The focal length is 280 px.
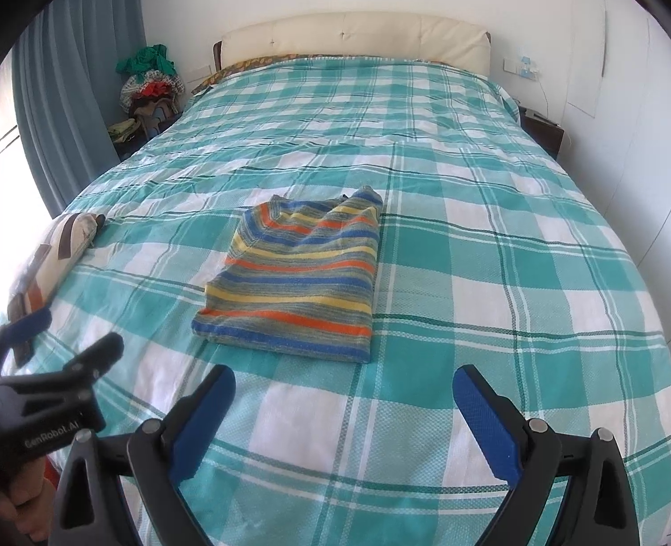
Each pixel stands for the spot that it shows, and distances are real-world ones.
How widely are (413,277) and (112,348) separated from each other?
0.302m

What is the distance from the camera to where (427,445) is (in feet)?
0.624

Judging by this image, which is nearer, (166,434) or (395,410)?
(166,434)

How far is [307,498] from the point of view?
0.548 ft

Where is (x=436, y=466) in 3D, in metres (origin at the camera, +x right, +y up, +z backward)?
(0.084, -0.160, -0.177)

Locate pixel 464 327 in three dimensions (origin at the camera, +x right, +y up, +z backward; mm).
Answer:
(138, -57, -266)

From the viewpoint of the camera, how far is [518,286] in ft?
0.973

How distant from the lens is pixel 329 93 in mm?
1060

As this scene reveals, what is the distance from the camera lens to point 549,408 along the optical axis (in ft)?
0.622

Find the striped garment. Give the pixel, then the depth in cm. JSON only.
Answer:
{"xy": [298, 268], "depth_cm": 32.3}

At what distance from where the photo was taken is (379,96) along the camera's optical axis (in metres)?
0.996

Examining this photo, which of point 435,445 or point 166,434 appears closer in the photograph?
point 166,434

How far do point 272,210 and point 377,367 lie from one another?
279mm

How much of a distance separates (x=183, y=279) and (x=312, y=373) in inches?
9.43

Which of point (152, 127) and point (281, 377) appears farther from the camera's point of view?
point (152, 127)

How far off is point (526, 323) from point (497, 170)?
408mm

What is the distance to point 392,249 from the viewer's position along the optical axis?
1.149ft

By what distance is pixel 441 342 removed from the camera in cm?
25.9
